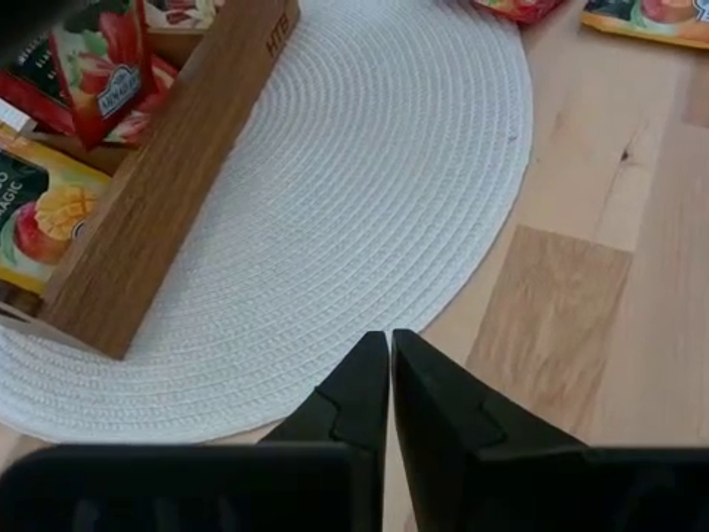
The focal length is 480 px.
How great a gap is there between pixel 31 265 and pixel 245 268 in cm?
9.2

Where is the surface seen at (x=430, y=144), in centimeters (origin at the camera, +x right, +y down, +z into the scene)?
(3.8, -6.1, 24.2)

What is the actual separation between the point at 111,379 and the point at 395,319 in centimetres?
12.9

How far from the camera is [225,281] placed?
22.6cm

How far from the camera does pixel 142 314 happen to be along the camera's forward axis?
221 millimetres

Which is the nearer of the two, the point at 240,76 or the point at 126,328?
the point at 126,328

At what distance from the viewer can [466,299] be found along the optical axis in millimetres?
201

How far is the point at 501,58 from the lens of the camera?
0.852 feet

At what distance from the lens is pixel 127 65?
222mm

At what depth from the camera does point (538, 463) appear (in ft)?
0.135

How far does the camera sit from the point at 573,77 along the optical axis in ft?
0.805

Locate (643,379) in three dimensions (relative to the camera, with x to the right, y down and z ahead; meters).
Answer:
(0.105, 0.041, 0.174)

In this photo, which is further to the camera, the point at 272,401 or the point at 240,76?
the point at 240,76

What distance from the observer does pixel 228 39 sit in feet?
0.802

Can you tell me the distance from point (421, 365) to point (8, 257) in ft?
0.655

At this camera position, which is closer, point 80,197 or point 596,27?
point 80,197

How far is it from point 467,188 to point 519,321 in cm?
6.9

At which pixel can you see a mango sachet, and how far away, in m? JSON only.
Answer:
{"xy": [3, 207], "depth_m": 0.205}
